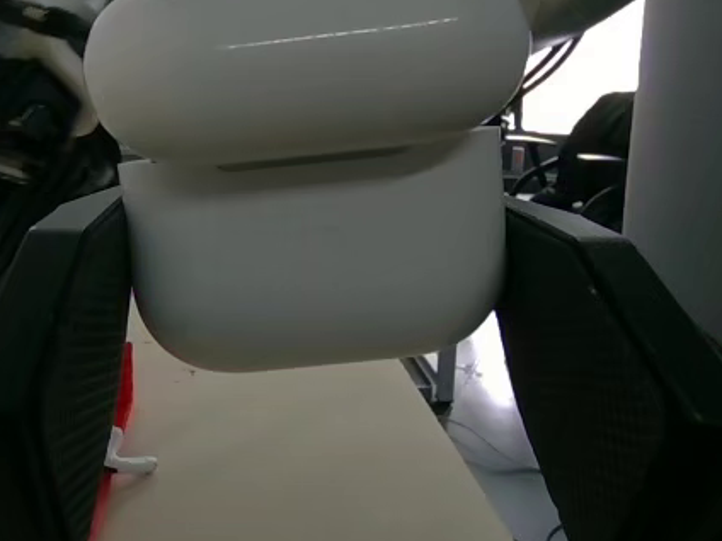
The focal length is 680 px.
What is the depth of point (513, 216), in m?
0.091
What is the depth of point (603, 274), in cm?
7.0
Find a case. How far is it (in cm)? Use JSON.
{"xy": [309, 184], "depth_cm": 8.5}
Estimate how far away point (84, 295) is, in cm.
7.3
